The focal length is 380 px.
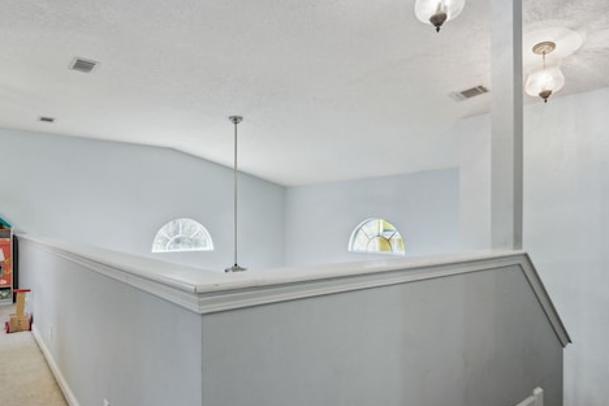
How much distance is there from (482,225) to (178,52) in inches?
137

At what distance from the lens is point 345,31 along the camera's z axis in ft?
9.43

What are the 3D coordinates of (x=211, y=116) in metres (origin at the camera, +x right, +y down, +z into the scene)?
(-1.20, -1.10, 4.92)

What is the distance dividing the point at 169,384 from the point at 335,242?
258 inches

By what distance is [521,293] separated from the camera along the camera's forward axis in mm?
2214

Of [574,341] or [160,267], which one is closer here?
[160,267]

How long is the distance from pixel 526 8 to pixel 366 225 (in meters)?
4.92

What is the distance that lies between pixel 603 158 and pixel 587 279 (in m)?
1.08

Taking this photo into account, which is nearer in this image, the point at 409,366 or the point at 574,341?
the point at 409,366

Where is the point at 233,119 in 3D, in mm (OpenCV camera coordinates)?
(-916, -1058, 4913)

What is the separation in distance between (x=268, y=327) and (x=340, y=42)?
2529mm

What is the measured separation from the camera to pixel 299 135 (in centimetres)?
541

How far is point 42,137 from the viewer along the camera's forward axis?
5.69 m

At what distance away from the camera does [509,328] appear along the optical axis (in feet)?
6.88

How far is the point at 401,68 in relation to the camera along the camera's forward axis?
3.43 metres

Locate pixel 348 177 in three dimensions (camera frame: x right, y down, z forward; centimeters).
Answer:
(79, -45, 719)

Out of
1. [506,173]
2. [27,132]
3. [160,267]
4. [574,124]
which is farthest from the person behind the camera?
[27,132]

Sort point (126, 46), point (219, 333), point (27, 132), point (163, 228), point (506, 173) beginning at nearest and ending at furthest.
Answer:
point (219, 333) < point (506, 173) < point (126, 46) < point (27, 132) < point (163, 228)

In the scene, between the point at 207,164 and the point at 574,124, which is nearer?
the point at 574,124

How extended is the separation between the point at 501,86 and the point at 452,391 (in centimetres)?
180

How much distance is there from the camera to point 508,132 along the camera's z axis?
94.6 inches

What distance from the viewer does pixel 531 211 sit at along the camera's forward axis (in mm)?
3900

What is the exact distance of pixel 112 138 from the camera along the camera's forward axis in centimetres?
614
